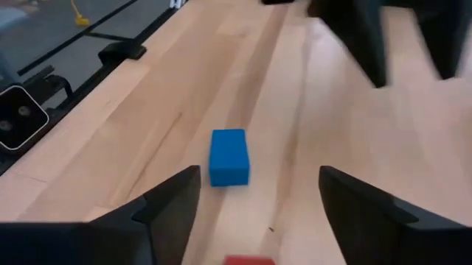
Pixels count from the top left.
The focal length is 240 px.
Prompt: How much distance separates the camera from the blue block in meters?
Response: 0.182

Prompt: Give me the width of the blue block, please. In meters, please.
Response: 0.029

